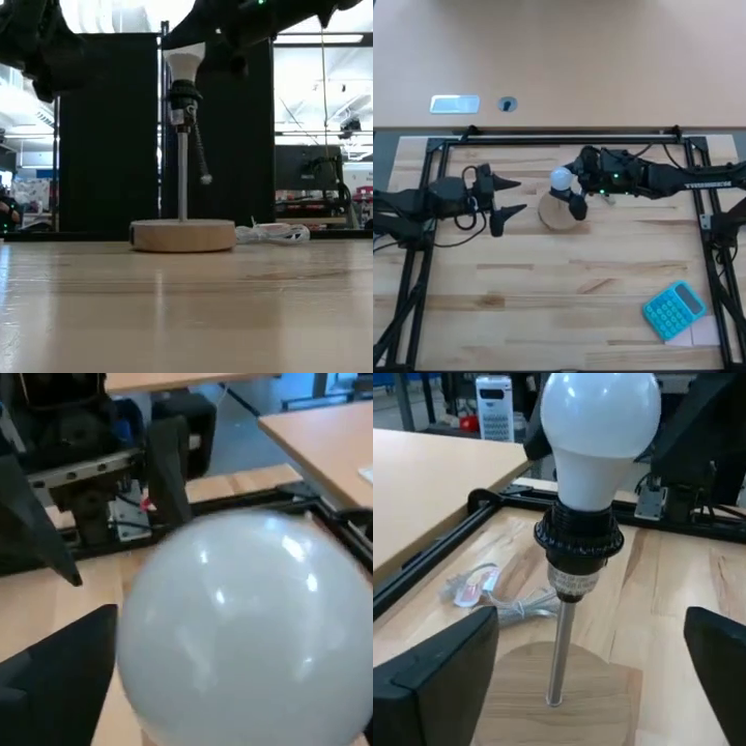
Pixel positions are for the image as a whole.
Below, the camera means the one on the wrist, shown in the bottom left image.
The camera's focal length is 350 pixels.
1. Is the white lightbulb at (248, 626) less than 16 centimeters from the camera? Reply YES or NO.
YES
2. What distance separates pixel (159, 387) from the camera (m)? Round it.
1.50 meters
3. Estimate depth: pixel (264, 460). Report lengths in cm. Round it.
246 centimeters
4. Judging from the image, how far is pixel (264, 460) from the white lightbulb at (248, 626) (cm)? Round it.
255 centimeters
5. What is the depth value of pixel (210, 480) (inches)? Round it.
29 inches
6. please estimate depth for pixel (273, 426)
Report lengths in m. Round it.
0.95 meters
